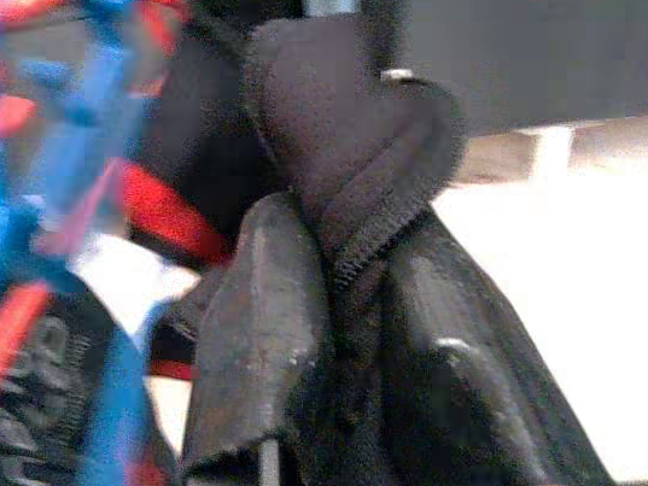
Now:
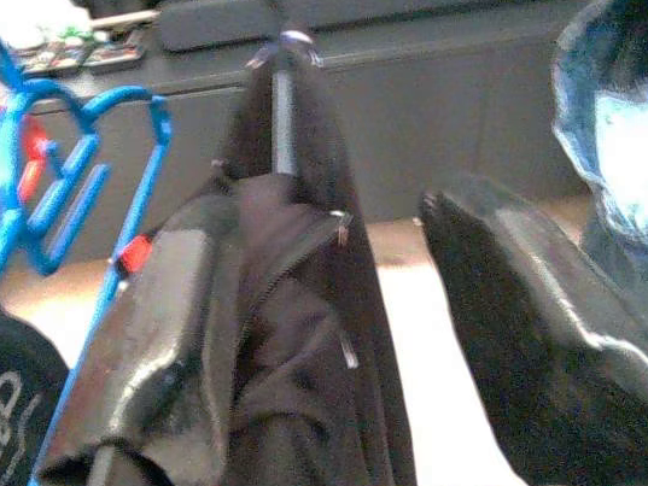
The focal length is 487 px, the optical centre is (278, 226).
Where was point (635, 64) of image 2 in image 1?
out of view
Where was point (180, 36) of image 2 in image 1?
out of view
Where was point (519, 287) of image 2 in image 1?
on the gripper
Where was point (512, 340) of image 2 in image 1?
on the gripper
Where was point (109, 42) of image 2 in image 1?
out of view
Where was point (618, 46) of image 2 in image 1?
out of view
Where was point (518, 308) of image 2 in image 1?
on the gripper
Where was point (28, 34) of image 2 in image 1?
out of view
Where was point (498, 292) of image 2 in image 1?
on the gripper
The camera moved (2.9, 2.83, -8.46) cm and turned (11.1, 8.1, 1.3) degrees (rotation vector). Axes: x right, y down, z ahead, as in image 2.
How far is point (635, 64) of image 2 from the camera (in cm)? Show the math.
Same point in image 1: out of view, so can't triangulate
Estimated depth ≈ 30.5 cm
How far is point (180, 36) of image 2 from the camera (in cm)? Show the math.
Same point in image 1: out of view, so can't triangulate
Estimated depth ≈ 84.3 cm
